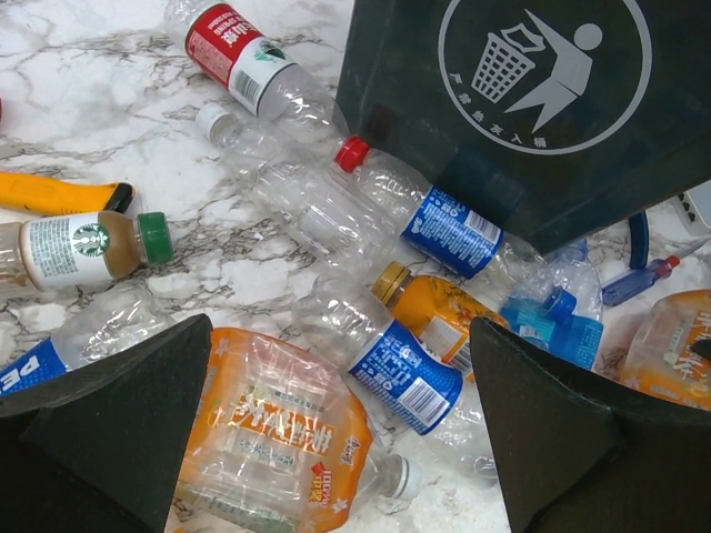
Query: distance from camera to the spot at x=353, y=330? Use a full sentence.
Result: The photo places the spot at x=353, y=330 at a depth of 32.9 cm.
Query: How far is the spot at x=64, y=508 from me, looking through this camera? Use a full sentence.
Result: The depth of the spot at x=64, y=508 is 7.6 cm.
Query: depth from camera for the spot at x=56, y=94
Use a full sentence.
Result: Looking through the camera, the spot at x=56, y=94 is about 39.3 cm away.
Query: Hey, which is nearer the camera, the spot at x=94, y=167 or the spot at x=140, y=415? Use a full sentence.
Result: From the camera's viewpoint, the closer of the spot at x=94, y=167 and the spot at x=140, y=415 is the spot at x=140, y=415.
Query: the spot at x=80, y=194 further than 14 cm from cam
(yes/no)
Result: yes
